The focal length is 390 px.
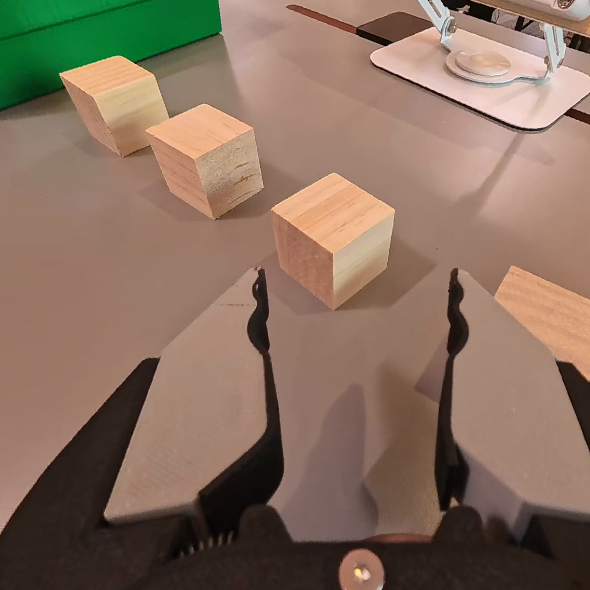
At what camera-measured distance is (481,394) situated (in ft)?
0.247

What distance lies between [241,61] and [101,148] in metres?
0.202

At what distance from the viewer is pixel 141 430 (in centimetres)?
7.8

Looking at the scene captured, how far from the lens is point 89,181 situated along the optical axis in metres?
0.339

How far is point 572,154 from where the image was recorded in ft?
1.064

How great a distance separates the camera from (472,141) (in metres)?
0.345

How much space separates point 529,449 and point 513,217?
0.267m

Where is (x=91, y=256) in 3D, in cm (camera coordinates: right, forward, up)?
(-12.9, 28.7, 2.5)

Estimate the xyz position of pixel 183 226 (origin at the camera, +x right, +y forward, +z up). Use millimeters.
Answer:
(-75, 299, 49)

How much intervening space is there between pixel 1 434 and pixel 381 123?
0.361 meters

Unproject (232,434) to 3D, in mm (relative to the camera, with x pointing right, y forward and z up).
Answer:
(-10, 74, -26)

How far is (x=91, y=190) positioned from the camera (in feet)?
1.090

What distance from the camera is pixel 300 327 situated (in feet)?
0.771

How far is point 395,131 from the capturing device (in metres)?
0.363

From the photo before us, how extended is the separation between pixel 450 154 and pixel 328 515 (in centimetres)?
30.6

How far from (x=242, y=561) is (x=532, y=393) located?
6.2 cm

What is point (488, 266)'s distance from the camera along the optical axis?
25.1 cm
